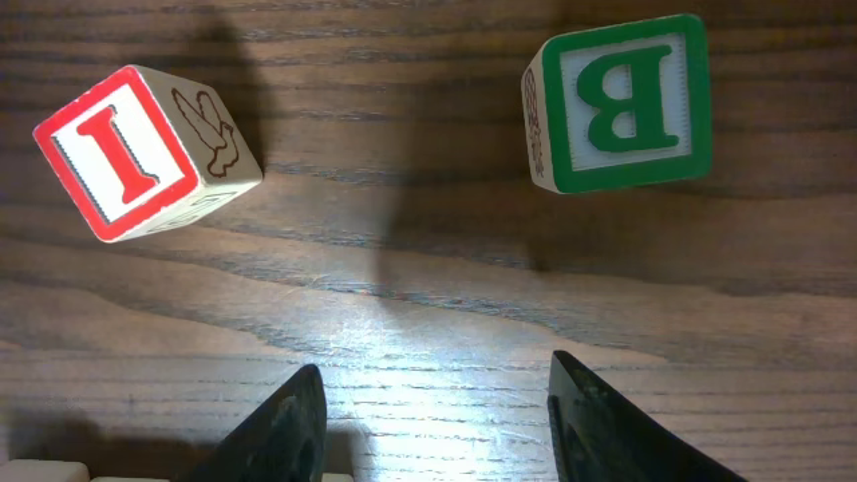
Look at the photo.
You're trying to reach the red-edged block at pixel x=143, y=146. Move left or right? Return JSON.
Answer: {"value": "left"}
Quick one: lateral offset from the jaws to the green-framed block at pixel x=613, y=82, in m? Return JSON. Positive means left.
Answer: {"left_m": -0.036}
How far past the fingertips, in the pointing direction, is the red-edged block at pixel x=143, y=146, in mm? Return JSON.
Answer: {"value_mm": 21}
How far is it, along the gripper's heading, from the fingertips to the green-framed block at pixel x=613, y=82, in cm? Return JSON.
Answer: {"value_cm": 1.6}
